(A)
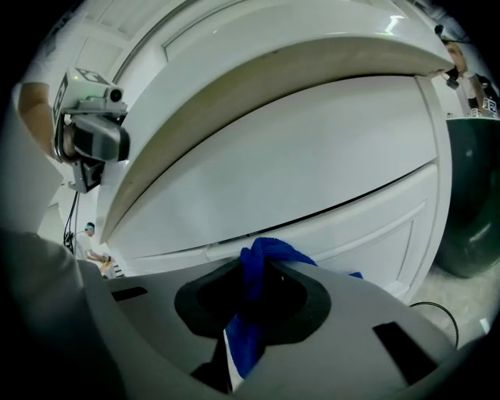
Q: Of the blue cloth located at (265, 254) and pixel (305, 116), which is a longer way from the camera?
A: the blue cloth located at (265, 254)
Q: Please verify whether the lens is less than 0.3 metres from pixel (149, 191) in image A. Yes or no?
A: yes
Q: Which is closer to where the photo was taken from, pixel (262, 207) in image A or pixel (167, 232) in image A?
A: pixel (262, 207) in image A
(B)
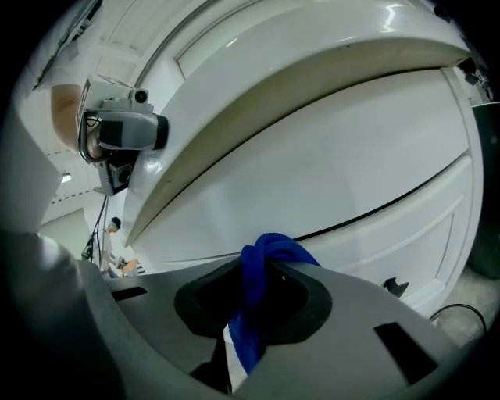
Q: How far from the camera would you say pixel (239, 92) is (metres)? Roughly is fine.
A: approximately 0.04 metres
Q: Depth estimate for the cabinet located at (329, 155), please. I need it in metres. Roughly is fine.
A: approximately 0.07 metres
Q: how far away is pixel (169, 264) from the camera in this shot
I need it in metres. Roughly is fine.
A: approximately 0.21 metres
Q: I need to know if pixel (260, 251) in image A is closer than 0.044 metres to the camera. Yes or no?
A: no
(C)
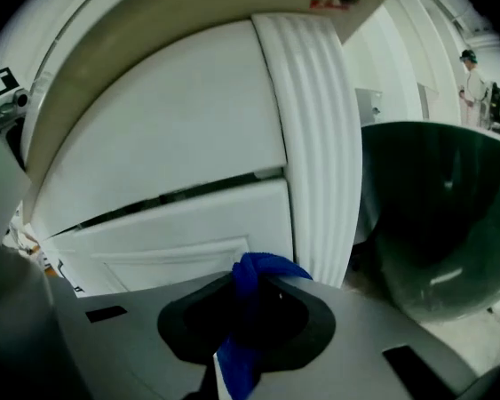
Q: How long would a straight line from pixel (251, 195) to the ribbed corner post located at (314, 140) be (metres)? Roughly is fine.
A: approximately 0.05 metres
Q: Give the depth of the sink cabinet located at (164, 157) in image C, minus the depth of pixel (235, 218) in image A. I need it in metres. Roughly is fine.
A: -0.03 metres
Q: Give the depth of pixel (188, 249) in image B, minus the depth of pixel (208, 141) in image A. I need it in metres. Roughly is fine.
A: 0.07 metres
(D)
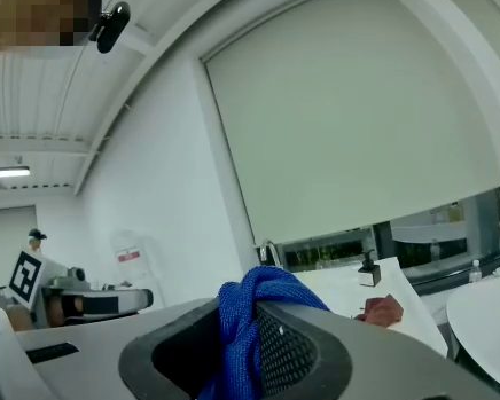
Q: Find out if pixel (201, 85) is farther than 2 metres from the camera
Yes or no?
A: no
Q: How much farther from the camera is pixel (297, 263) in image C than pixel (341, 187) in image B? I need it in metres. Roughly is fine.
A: 0.03 metres
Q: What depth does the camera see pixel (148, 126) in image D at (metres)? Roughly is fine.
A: approximately 1.35 metres
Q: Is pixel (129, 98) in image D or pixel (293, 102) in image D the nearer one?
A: pixel (293, 102) in image D
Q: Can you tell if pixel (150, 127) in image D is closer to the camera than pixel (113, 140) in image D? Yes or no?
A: yes
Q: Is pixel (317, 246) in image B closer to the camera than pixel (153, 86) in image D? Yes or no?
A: yes
